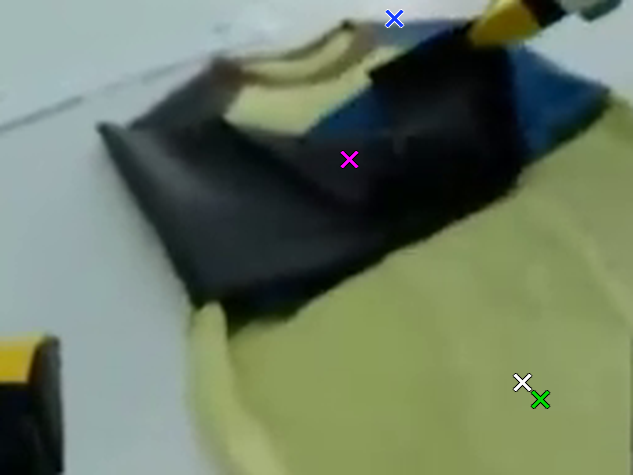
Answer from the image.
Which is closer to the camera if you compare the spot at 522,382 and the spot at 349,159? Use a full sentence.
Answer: Between the spot at 522,382 and the spot at 349,159, the one closer to the camera is the spot at 522,382.
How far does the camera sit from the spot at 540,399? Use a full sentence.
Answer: The camera is separated from the spot at 540,399 by 197 mm.
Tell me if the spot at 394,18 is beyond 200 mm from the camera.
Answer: yep
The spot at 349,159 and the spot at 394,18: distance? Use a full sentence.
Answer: The real-world distance between the spot at 349,159 and the spot at 394,18 is approximately 203 mm.
